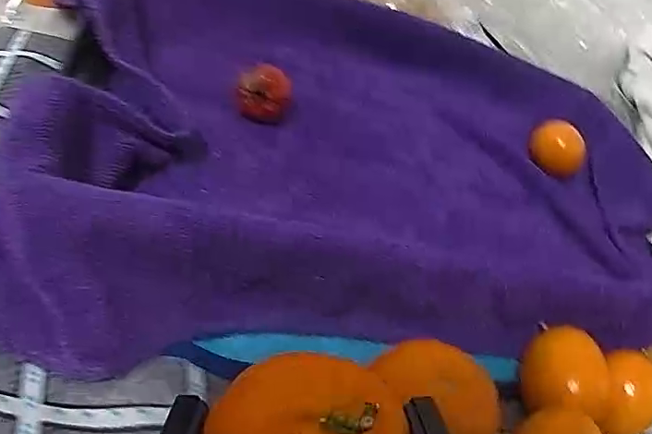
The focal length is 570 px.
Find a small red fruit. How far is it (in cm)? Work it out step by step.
Pixel: (264, 90)
Endpoints: (257, 121), (269, 64)
Span in pixels = √((269 - 257)² + (121 - 64)²) = 58 px
True span ≈ 2.4 cm
Distance = focal length · true span / span in pixels = 570 · 2.4 / 58 = 23.6 cm
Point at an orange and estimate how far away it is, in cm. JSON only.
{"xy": [433, 369], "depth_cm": 14.0}
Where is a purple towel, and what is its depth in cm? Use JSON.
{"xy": [146, 220], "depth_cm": 12.8}
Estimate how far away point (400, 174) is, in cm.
24.2
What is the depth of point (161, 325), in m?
0.140
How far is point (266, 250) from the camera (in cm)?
14.1
